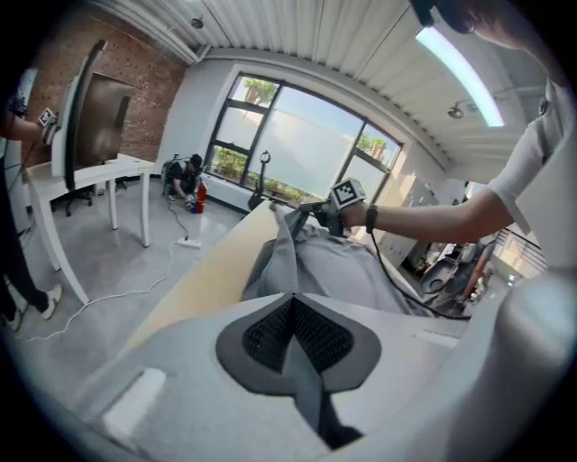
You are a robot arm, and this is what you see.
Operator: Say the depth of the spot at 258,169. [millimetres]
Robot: 2375 mm.
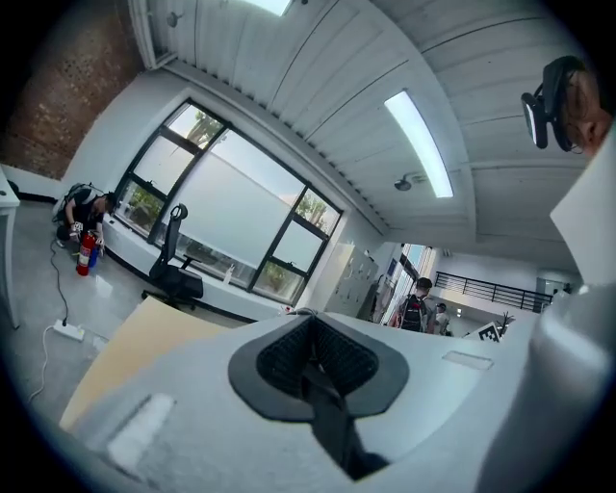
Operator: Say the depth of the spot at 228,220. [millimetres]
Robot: 1943 mm.
